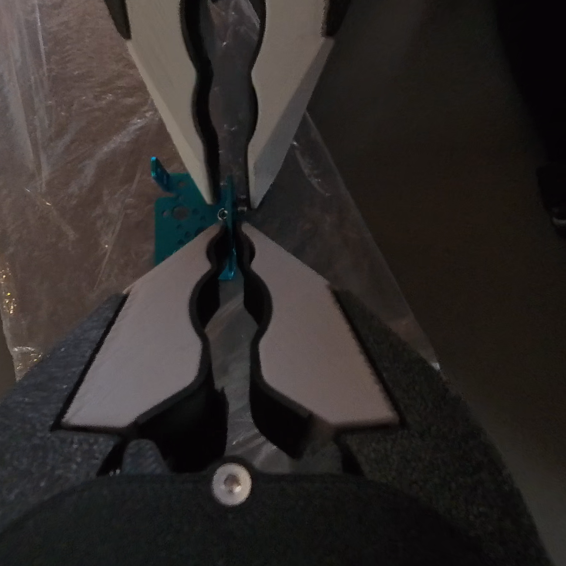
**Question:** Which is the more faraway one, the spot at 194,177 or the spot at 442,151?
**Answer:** I'd go with the spot at 442,151.

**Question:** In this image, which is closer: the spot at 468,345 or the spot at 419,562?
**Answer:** The closer one is the spot at 419,562.

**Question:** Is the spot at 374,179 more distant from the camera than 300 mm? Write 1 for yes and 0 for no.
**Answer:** 0

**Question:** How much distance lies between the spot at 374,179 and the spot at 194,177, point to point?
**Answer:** That's roughly 85 mm.

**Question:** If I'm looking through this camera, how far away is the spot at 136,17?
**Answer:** Its depth is about 99 mm.

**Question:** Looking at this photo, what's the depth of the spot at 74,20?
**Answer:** It's 171 mm away.

